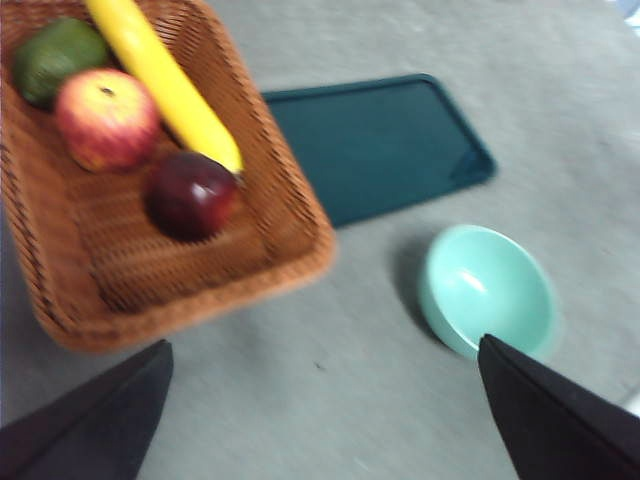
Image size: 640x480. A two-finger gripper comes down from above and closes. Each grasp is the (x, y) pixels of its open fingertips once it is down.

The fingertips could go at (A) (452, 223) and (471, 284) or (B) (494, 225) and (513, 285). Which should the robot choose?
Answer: A

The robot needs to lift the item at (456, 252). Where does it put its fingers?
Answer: [[445, 221], [459, 299]]

